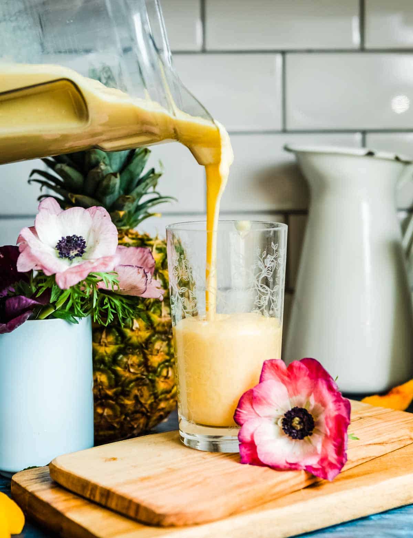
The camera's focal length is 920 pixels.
lens-to-pineapple crown leaves seen at (104, 183) distance ... 0.603 metres
point-to-point distance the magenta flower seen at (294, 419)–the pineapple crown leaves seen at (104, 183) ... 0.208 metres
the drinking glass seen at (224, 324) depth value ... 0.521 metres
